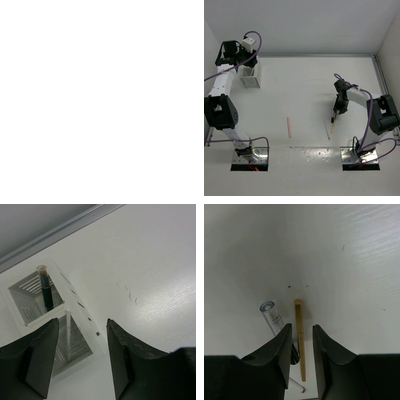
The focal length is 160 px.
Q: In the direction the gripper is pointing, how far off is the black stick at column 46, row 295, in cm? Leave out the unit.
A: 11.3
Q: The thin pale stick at column 67, row 334 — depth, in cm? Leave out the unit.
A: 28.7
Q: Am I, at my fingertips, closer than 10 centimeters to the white slatted box at column 12, row 312? True or false?
A: false
Q: Estimate how far the thin pale stick at column 67, row 334 sits to the left or right of the gripper tips. Report lengths in cm.
A: left 3.2
